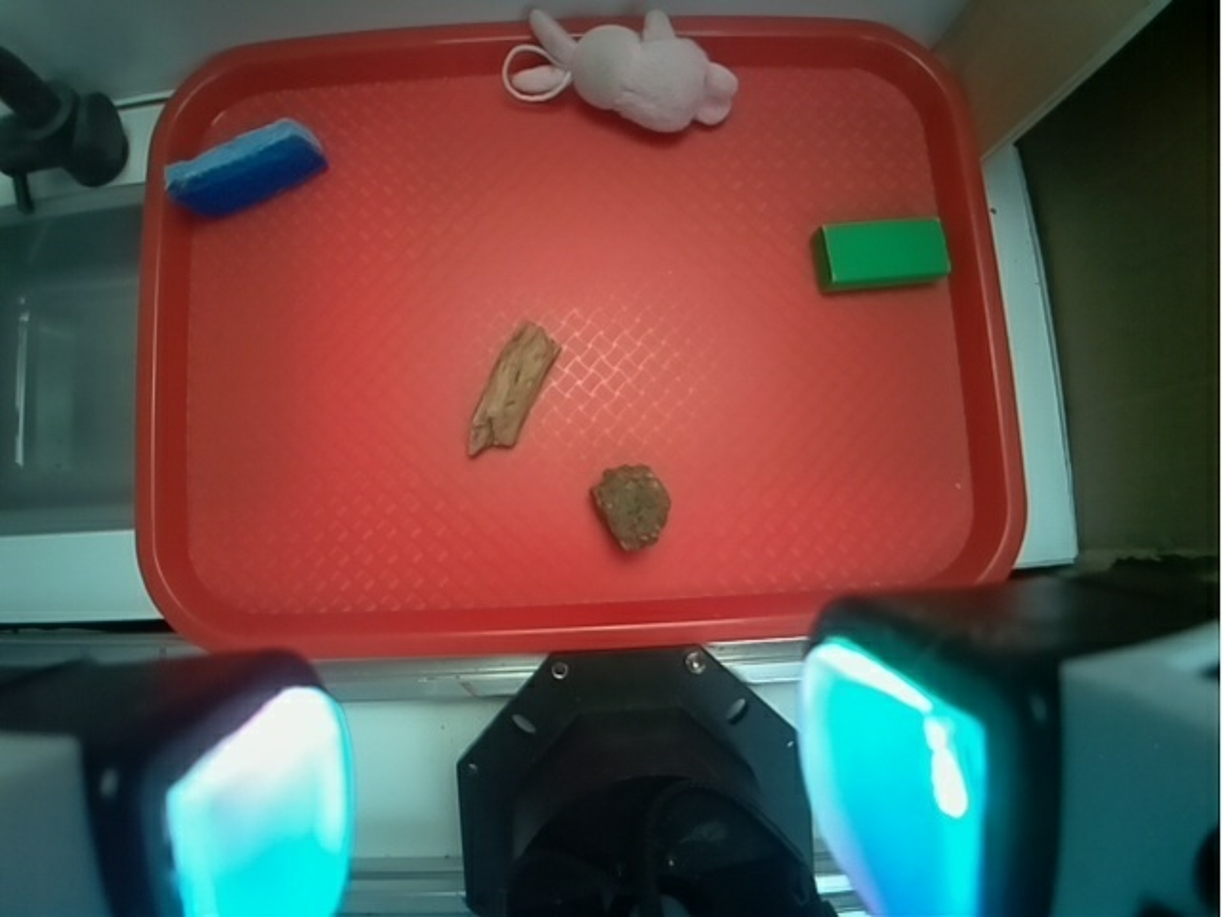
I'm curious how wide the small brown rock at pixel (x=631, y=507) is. approx. 3 centimeters
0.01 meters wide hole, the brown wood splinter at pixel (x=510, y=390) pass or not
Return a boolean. false
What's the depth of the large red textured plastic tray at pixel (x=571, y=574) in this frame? approx. 29 centimeters
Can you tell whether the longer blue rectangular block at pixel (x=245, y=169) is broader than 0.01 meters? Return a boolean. true
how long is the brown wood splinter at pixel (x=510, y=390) approx. 7 centimeters
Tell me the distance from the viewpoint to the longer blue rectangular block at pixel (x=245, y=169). approx. 29 centimeters
